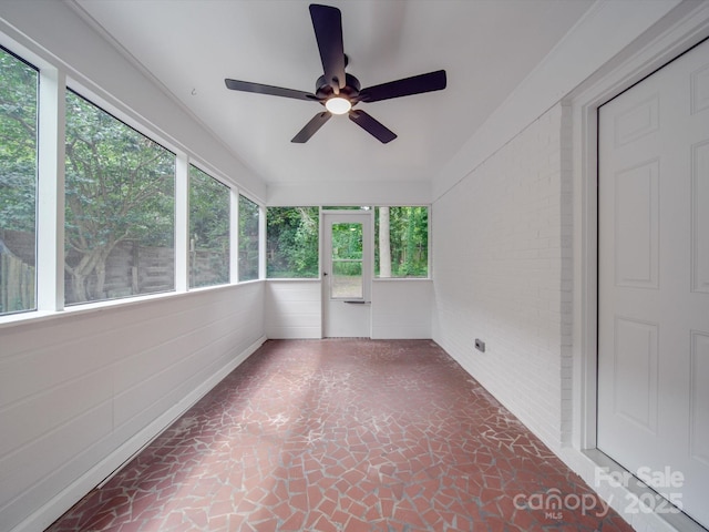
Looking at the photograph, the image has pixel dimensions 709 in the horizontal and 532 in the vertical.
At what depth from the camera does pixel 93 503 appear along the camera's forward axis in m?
1.36

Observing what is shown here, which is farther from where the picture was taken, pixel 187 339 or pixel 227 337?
pixel 227 337

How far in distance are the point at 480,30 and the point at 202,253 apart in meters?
2.89

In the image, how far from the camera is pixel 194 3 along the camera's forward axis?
1.40 meters

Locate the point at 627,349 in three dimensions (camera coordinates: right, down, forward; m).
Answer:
(1.48, 0.45, 1.43)

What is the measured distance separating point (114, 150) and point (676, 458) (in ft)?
11.6

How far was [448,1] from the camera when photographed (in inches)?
53.6

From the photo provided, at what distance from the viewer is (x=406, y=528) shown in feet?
4.08

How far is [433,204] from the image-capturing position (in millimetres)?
4316

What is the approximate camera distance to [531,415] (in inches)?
77.0

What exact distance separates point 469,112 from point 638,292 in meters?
1.88

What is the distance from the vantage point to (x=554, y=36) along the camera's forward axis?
156cm

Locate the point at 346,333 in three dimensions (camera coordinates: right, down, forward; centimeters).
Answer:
(-14, 117, 461)

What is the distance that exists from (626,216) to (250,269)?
13.4 ft

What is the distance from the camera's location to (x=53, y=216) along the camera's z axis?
53.2 inches

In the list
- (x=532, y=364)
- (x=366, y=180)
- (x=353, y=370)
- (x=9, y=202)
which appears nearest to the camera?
(x=9, y=202)

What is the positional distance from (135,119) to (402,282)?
12.2ft

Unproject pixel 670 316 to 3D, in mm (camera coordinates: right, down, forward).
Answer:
(1486, 237, 1240)

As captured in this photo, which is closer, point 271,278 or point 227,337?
point 227,337

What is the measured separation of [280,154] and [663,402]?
3.77m

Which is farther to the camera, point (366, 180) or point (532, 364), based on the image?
point (366, 180)

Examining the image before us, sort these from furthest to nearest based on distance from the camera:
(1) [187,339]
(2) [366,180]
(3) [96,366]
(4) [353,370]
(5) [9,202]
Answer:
(2) [366,180] > (4) [353,370] > (1) [187,339] > (3) [96,366] > (5) [9,202]

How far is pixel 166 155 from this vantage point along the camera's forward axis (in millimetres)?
2252
